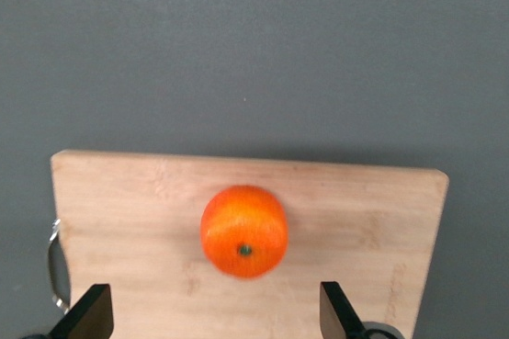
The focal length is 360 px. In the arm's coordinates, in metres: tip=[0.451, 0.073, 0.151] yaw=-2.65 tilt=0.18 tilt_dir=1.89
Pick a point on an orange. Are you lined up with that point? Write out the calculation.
Orange: pixel (243, 224)
Spot straight below the gripper: (228, 226)
Offset right in the picture ≈ 0.011 m
Offset up in the picture ≈ 0.001 m
Picture right, in the arm's axes = (cos(yaw), sin(yaw)) = (cos(-2.65), sin(-2.65)) = (-0.882, -0.472)
Picture up, in the arm's axes = (-sin(yaw), cos(yaw)) = (0.472, -0.882)
Move = offset right × picture right + offset up × picture up = 0.011 × (-0.882, -0.472) + 0.001 × (0.472, -0.882) = (-0.009, -0.006) m
Goal = tip + move = (0.451, 0.073) + (-0.009, -0.006) = (0.442, 0.067) m
Distance to move = √((-0.009)² + (-0.006)²) = 0.011 m
Lined up (within 0.02 m)? 0.011 < 0.02, so yes
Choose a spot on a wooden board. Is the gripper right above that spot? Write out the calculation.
Wooden board: pixel (197, 325)
Spot straight below the gripper: (228, 226)
Offset right in the picture ≈ -0.038 m
Offset up in the picture ≈ -0.127 m
Picture right, in the arm's axes = (cos(yaw), sin(yaw)) = (cos(-2.65), sin(-2.65)) = (-0.882, -0.472)
Picture up, in the arm's axes = (-sin(yaw), cos(yaw)) = (0.472, -0.882)
Move = offset right × picture right + offset up × picture up = -0.038 × (-0.882, -0.472) + (-0.127) × (0.472, -0.882) = (-0.026, 0.130) m
Goal = tip + move = (0.451, 0.073) + (-0.026, 0.130) = (0.425, 0.203) m
Distance to move = √((-0.026)² + 0.130²) = 0.133 m
Lined up (within 0.02 m)? 0.133 ≥ 0.02, so no
